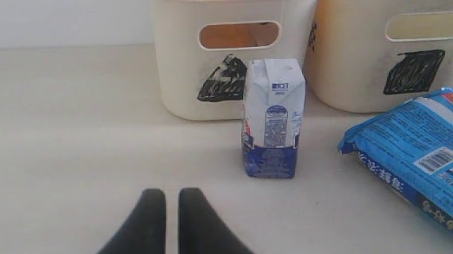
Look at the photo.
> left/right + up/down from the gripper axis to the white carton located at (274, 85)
Right by 3.1 inches, then down by 0.9 inches
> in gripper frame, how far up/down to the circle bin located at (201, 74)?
Down by 1.6 inches
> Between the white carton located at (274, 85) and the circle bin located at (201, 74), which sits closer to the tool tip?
The white carton
